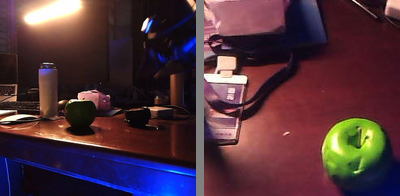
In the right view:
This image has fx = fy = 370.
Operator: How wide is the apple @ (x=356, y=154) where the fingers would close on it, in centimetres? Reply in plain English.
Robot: Around 7.8 centimeters across.
